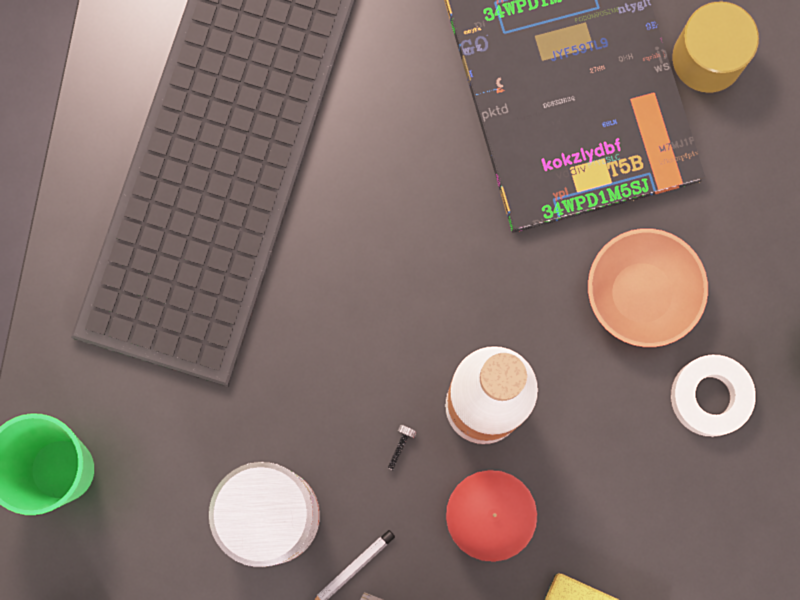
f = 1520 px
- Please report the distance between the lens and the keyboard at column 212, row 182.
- about 4.0ft
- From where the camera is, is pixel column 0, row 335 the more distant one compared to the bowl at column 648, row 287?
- yes
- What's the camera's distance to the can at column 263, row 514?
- about 3.5ft
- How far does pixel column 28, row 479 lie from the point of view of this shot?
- about 3.9ft
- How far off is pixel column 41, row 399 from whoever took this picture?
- about 3.9ft
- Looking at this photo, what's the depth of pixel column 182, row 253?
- about 4.0ft
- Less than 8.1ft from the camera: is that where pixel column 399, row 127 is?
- yes
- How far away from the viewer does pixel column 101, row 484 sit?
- about 3.9ft
